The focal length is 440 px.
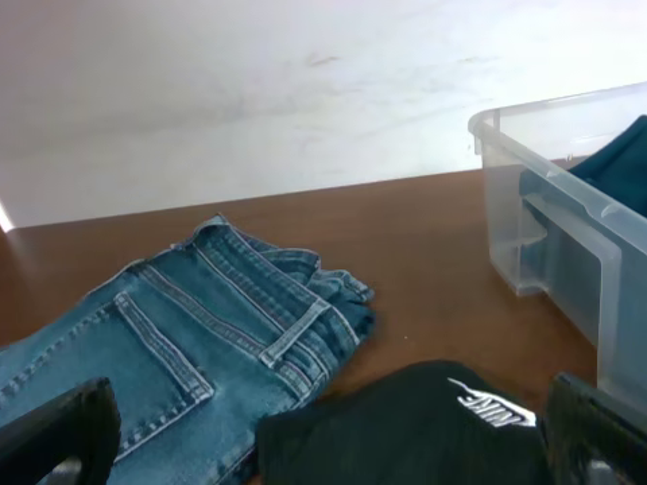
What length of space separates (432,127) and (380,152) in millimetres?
76

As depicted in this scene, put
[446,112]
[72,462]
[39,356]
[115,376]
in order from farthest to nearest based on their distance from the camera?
1. [446,112]
2. [39,356]
3. [115,376]
4. [72,462]

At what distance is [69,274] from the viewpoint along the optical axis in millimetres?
537

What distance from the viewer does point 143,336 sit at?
0.33 meters

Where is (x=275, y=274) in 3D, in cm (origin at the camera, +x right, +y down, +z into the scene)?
(-4.0, 2.7, 37.0)

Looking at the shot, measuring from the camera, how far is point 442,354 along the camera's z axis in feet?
1.06

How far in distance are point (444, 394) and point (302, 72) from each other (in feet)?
1.47

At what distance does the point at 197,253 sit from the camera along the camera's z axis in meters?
0.41

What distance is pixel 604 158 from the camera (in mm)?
366

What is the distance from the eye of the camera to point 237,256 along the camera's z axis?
0.40 metres

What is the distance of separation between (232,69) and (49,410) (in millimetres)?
549

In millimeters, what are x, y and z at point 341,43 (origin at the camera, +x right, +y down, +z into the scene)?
(23, -245, 537)

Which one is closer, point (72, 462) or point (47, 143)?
point (72, 462)

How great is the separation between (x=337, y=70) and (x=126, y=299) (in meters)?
0.37

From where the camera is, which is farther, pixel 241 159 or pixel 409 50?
pixel 241 159

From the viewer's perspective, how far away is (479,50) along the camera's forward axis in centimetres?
52.9

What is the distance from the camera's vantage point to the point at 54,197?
67.4 cm

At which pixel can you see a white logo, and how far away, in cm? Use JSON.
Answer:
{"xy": [502, 411], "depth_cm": 21.8}
